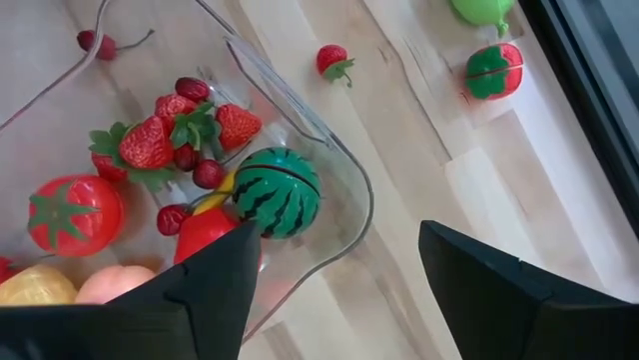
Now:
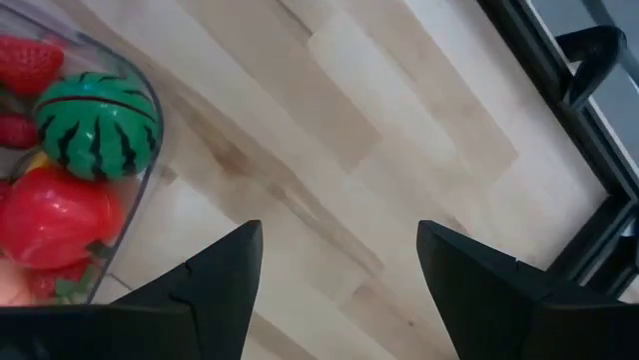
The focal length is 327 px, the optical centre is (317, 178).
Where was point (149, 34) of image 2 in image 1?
[324, 125]
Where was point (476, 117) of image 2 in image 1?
[580, 270]
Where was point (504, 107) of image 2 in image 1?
[610, 268]
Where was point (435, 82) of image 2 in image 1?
[547, 227]
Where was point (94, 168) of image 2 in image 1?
[268, 227]
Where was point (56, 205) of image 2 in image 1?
hidden
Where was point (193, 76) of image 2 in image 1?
[346, 166]
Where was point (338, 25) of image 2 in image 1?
[474, 157]
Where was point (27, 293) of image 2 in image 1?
hidden
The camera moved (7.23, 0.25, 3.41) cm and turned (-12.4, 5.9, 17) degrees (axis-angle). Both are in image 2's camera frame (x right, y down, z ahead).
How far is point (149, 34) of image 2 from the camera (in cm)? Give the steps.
Same point in image 1: (324, 125)
Lens distortion: small
With the camera's turn undone = (324, 125) rotated by (12.4, -5.9, -17) degrees = (262, 54)
Disparity in x = 262 − 149 = 113 px
Pixels from centre = 262 − 317 = -55 px
Depth = (focal length × move right − pixels from centre × move ahead) ÷ disparity = (327 × 7.23 − (-55) × 3.41) ÷ 113 = (2364.21 − (-187.55)) ÷ 113 = 2551.76 ÷ 113 = 22.6 cm
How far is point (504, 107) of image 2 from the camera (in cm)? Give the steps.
Same point in image 1: (610, 268)
Lens distortion: small
With the camera's turn undone = (610, 268) rotated by (12.4, -5.9, -17) degrees = (555, 116)
Disparity in x = 555 − 504 = 51 px
Pixels from centre = 555 − 317 = 238 px
Depth = (focal length × move right − pixels from centre × move ahead) ÷ disparity = (327 × 7.23 − 238 × 3.41) ÷ 51 = (2364.21 − 811.58) ÷ 51 = 1552.63 ÷ 51 = 30.4 cm
